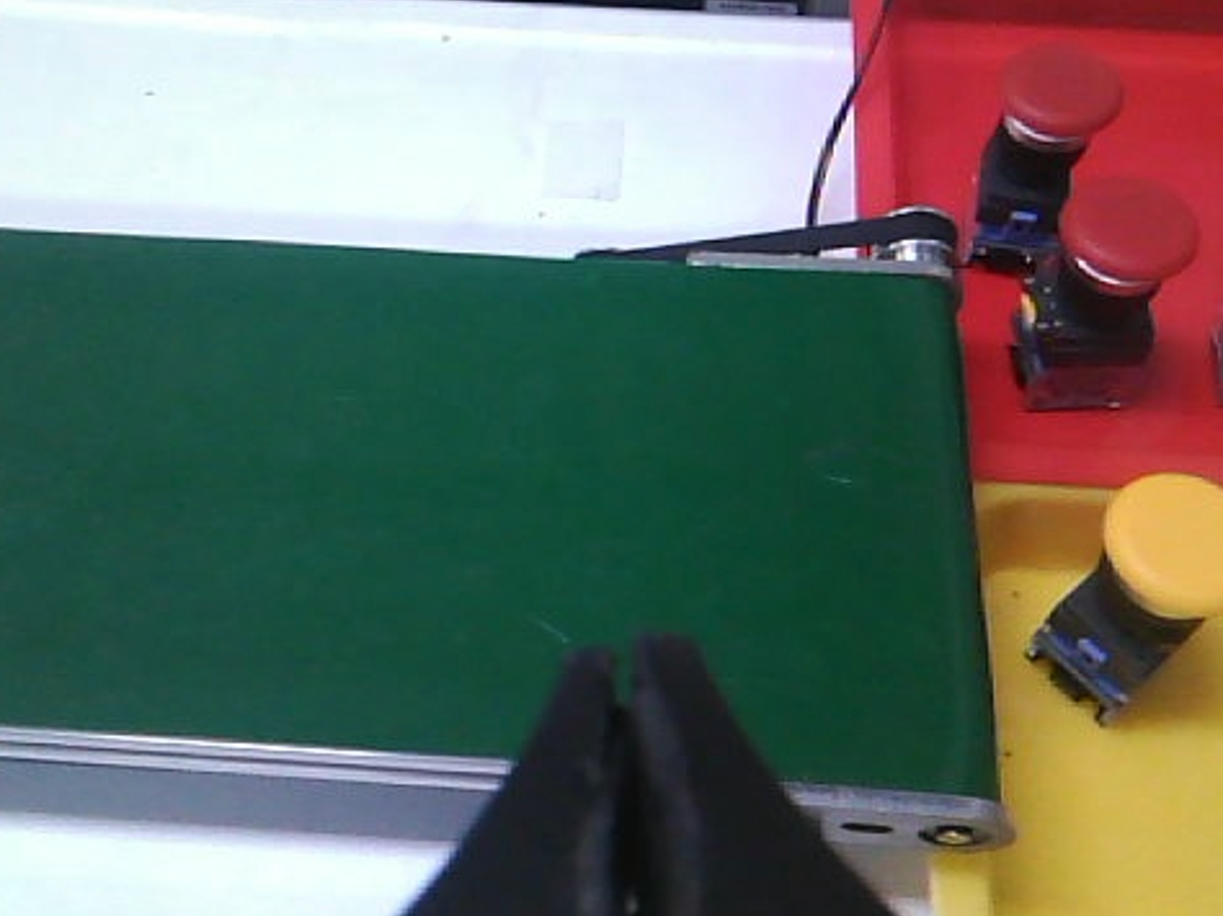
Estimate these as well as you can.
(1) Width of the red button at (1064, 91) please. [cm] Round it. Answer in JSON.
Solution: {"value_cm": 3}
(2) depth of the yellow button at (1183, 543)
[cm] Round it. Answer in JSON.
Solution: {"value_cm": 31}
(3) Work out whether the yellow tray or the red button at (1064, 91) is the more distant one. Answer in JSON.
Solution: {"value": "red button"}
